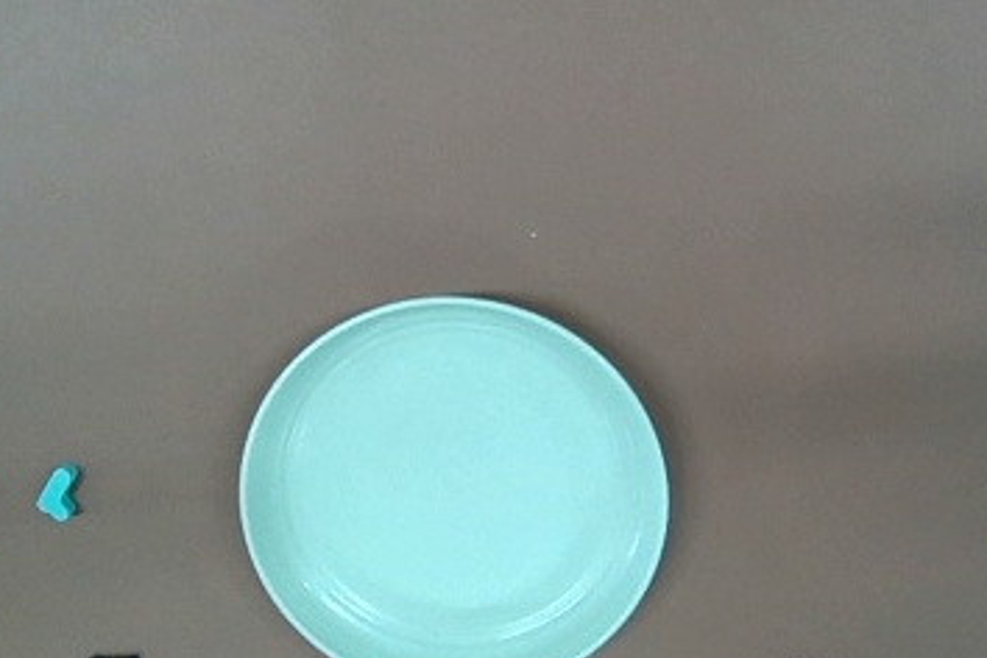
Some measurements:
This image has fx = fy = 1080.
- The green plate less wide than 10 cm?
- No
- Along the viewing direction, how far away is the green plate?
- 52.2 cm
